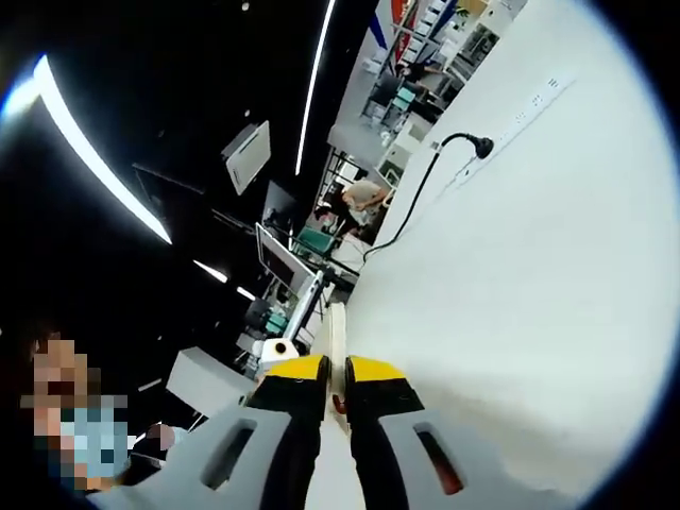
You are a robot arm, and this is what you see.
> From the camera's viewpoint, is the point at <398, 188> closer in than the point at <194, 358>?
Yes.
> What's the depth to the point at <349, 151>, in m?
The point at <349, 151> appears at a camera distance of 5.43 m.
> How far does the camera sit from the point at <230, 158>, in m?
Relative to the camera, the point at <230, 158> sits at a depth of 2.52 m.
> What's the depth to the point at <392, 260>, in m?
From where the picture was taken, the point at <392, 260> is about 0.49 m away.
